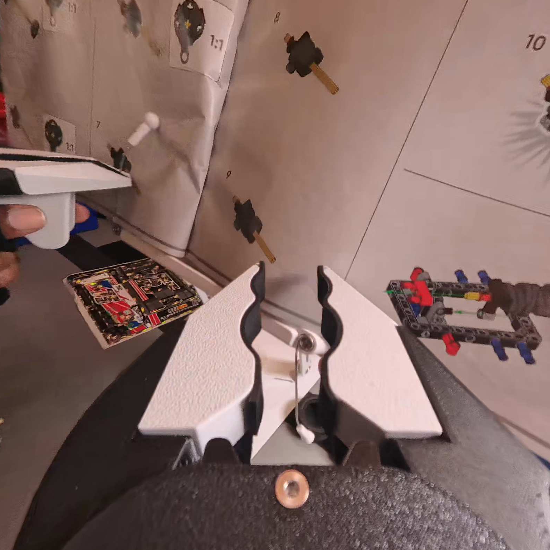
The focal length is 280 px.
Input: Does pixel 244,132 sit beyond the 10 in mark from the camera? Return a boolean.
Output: False
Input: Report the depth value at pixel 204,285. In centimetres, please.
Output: Somewhere near 20.1 cm.
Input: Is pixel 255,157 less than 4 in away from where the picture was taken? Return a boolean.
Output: False
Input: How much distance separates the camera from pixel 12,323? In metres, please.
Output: Somewhere near 0.356 m.
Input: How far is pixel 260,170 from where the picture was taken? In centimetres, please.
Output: Close to 17.7 cm.
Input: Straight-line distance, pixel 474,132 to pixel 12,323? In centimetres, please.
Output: About 48.0 cm.
